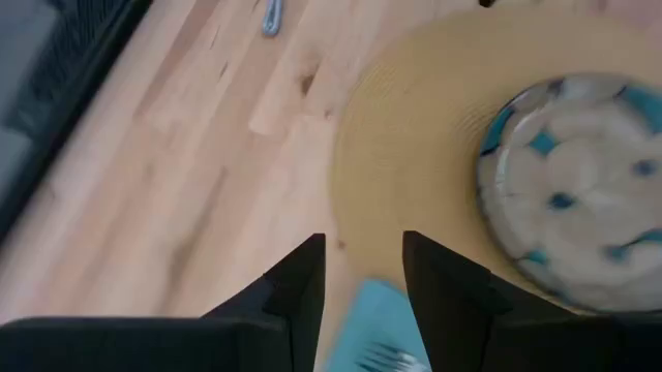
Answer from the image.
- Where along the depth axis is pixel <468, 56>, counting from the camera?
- 35 cm, roughly.
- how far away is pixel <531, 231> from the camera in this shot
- 30 cm, roughly.
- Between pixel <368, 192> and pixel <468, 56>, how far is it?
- Roughly 18 cm.
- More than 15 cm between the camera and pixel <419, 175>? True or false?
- true
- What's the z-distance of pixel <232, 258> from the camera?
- It's about 33 cm away.
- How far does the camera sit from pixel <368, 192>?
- It's roughly 33 cm from the lens.
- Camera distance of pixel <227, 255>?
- The depth is 33 cm.
